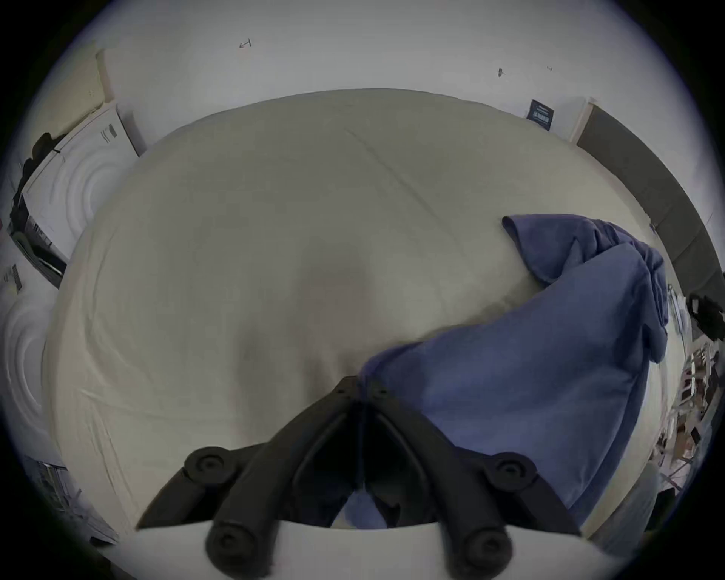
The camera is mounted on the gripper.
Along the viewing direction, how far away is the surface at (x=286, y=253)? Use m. 0.156 meters
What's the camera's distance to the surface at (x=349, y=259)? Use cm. 15.3 centimeters
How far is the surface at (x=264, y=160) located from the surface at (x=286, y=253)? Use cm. 17.9 centimeters
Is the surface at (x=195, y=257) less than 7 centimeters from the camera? no
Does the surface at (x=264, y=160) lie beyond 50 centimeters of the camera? no
